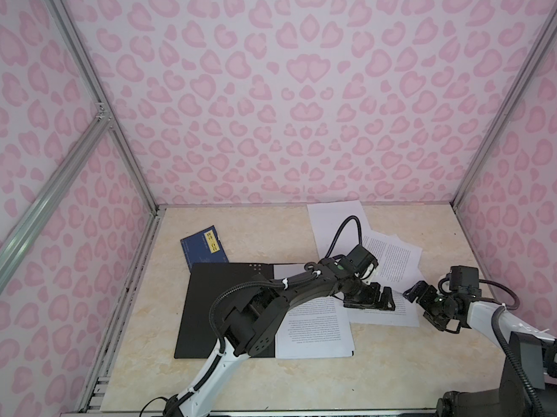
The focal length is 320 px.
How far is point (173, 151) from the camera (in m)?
1.08
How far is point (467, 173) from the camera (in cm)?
114.8
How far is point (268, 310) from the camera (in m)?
0.57
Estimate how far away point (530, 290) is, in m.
0.91
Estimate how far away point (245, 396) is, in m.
0.81
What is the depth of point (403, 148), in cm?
107.9
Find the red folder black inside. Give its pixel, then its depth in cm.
(206, 275), 104.2 cm
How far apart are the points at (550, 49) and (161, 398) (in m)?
1.28
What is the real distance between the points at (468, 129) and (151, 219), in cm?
118.2
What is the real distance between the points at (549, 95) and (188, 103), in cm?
99.1
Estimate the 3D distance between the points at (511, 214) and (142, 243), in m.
1.26
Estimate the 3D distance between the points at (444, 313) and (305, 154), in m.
0.66
